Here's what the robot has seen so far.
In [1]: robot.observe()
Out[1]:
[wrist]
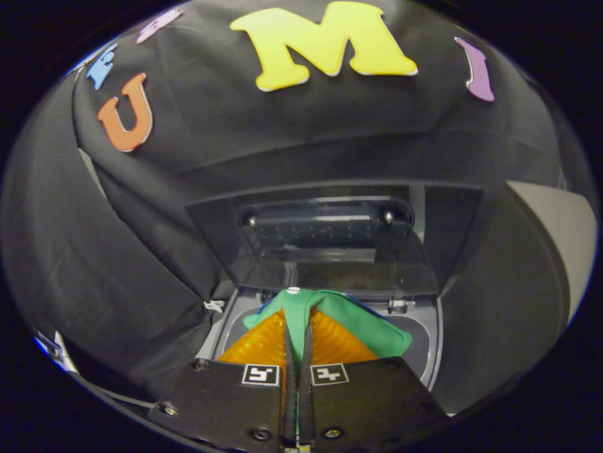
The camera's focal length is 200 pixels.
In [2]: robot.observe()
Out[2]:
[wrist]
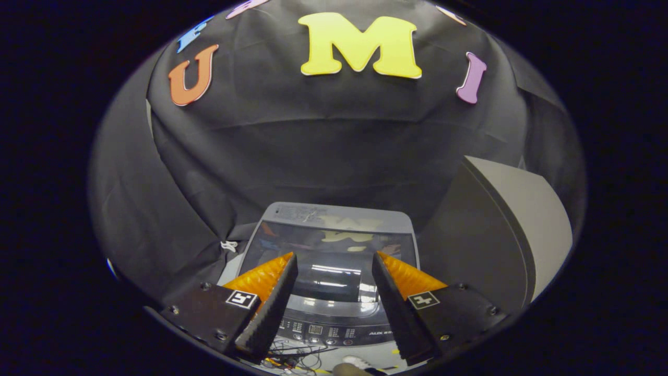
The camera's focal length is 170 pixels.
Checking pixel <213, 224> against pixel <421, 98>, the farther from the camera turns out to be pixel <213, 224>.
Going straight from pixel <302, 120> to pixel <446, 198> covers 48.7 cm.
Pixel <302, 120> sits 49.4 cm from the camera.
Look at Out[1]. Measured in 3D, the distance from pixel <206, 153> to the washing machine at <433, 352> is 70.2 cm.
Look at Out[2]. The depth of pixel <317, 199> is 74.3 cm.
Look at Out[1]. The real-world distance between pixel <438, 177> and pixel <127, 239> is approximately 115.1 cm.
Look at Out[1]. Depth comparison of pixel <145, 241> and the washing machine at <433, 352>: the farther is pixel <145, 241>.
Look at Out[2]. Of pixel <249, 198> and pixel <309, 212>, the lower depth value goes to pixel <309, 212>.
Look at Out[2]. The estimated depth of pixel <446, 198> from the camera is 31.5 cm.
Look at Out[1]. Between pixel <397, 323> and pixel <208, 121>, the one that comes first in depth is pixel <397, 323>.
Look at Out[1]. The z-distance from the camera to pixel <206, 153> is 48.3 cm.
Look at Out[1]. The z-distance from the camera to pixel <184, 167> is 51.7 cm.
